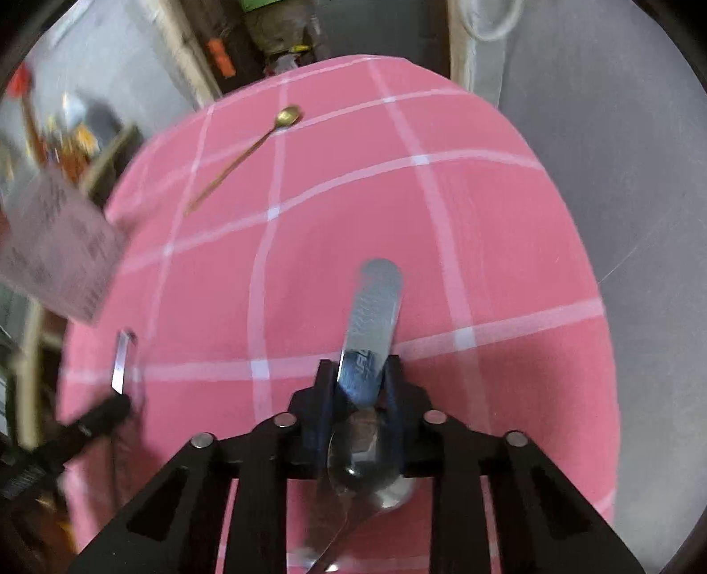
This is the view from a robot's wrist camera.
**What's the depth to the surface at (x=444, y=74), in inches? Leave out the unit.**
32.8

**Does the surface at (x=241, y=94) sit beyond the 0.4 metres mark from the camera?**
no

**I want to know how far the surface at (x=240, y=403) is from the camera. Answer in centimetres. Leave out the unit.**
9.1

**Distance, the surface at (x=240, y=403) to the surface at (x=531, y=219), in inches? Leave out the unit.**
5.4

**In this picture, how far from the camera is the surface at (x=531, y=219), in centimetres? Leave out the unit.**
9.3

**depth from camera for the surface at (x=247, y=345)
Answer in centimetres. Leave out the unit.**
10.1

